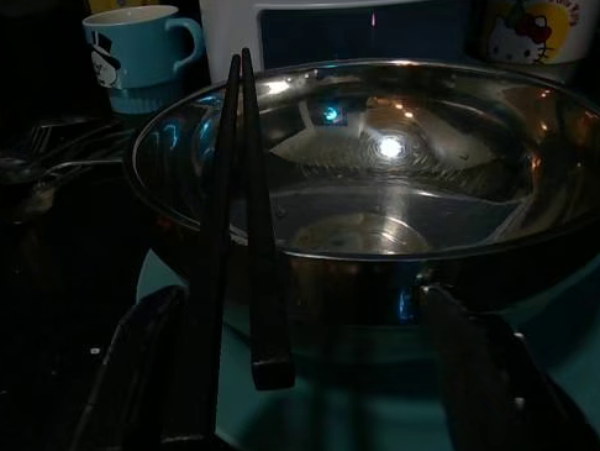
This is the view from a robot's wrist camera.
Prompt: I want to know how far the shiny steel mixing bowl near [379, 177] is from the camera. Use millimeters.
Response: About 230 millimeters

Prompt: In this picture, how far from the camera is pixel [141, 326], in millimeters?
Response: About 80 millimeters

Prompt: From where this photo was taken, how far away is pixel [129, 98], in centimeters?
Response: About 45.5 centimeters

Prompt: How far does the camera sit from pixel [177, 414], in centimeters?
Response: About 6.8 centimeters

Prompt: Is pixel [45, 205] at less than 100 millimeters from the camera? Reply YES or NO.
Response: NO

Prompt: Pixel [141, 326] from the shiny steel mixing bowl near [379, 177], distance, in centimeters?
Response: About 16.7 centimeters

